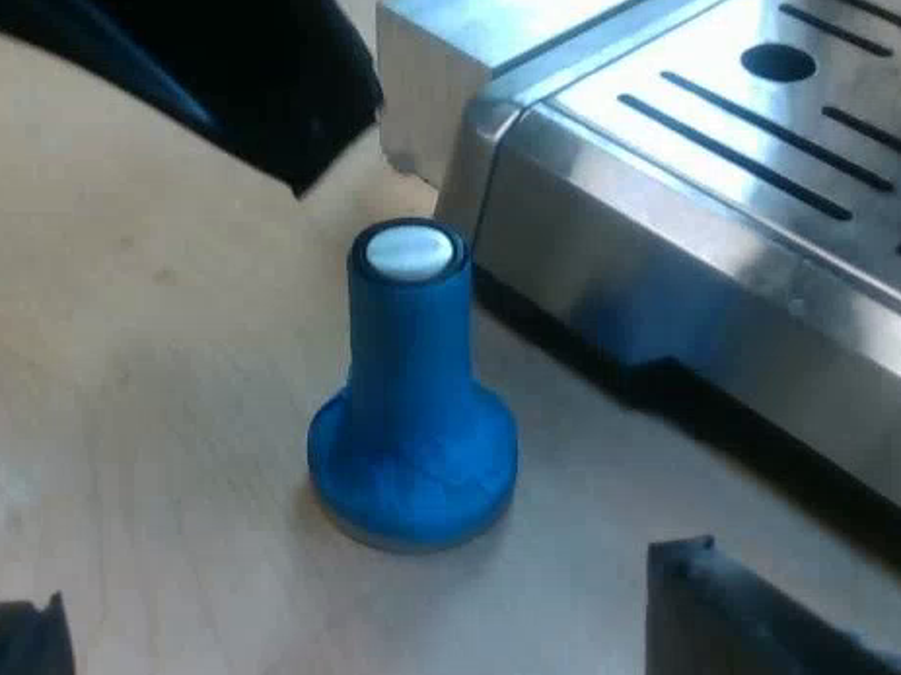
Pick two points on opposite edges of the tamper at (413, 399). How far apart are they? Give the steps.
Physical span ≈ 7.4 cm
Edge pixels: (413, 218), (413, 545)
Apparent span = 545 - 218 = 327 px
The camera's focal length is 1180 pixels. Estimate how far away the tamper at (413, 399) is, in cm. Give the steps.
Depth = focal length * physical span / apparent span = 1180 * 7.4 / 327 = 26.7 cm
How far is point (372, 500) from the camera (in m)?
0.27
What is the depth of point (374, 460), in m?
0.27
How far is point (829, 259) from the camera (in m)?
0.25
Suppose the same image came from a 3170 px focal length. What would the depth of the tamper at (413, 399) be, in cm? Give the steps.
Depth = focal length * physical span / apparent span = 3170 * 7.4 / 327 = 71.7 cm
